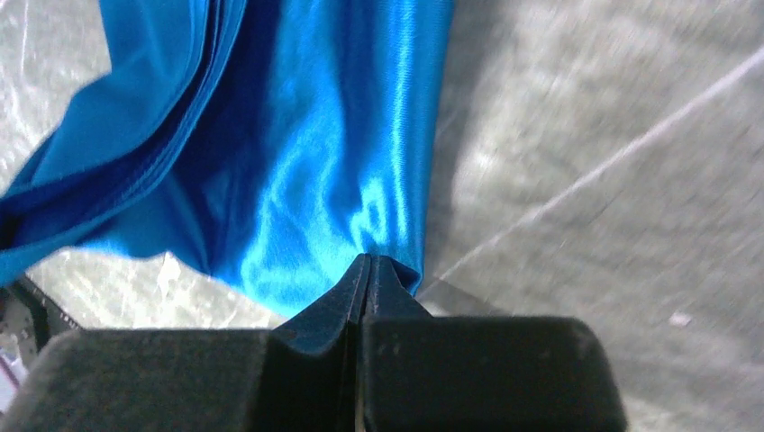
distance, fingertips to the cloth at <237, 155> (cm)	8.0
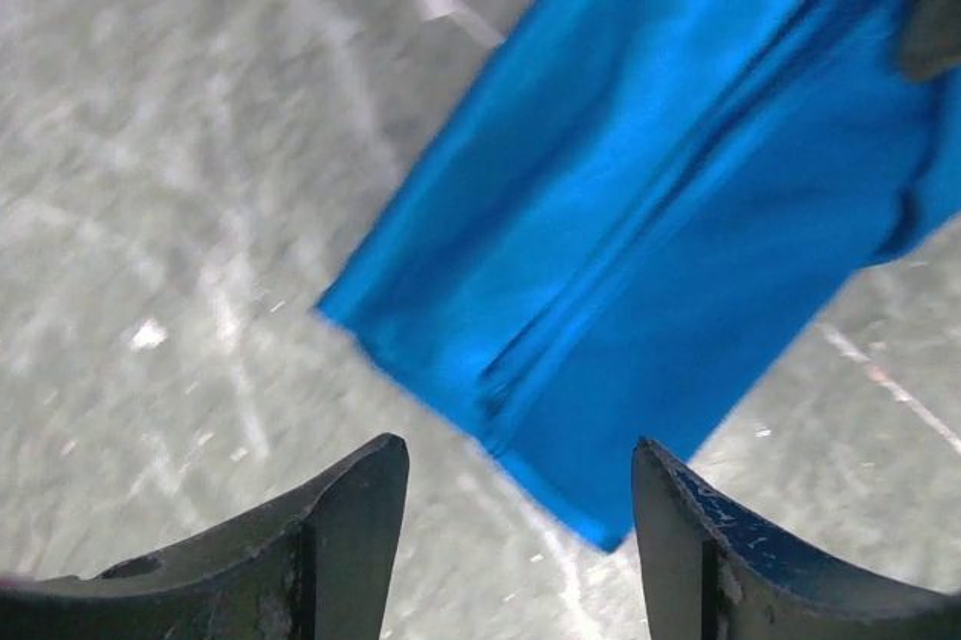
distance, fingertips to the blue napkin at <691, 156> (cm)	15.6
